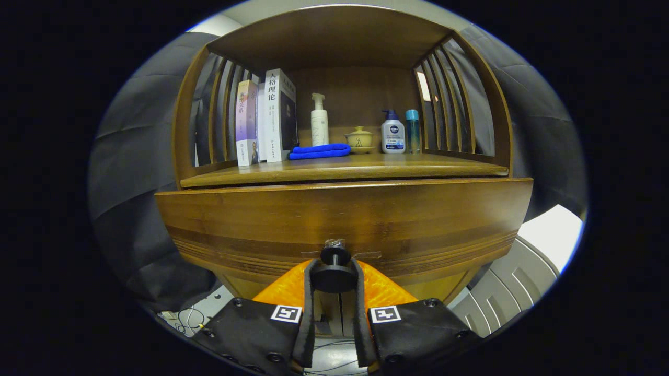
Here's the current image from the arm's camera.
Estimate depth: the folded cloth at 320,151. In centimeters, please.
About 35.4 centimeters from the camera.
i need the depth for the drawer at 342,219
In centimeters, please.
Maybe 15.9 centimeters.
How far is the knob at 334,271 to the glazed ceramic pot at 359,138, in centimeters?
Close to 37.2 centimeters.
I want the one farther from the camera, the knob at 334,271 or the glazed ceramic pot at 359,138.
The glazed ceramic pot, it's more distant.
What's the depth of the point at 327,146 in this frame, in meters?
Roughly 0.357 meters from the viewpoint.
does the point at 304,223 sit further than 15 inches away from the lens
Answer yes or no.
No
